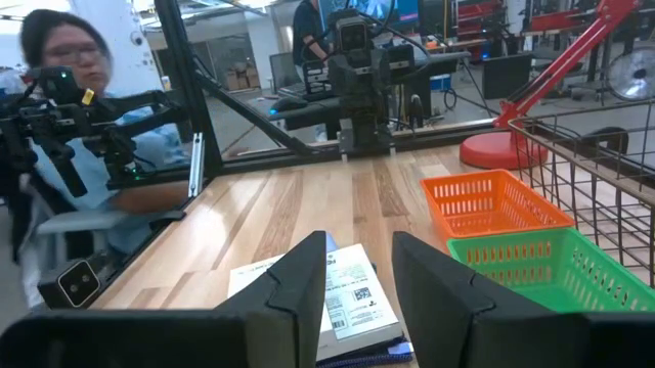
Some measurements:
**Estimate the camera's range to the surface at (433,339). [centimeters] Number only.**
7.5

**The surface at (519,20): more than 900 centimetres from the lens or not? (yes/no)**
No.

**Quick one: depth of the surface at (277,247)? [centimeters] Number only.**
44.9

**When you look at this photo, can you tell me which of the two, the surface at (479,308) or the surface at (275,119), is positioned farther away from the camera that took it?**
surface at (275,119)

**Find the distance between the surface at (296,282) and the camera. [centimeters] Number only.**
6.9

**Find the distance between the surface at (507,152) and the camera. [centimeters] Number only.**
56.9

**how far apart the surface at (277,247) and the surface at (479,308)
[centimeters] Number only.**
40.6

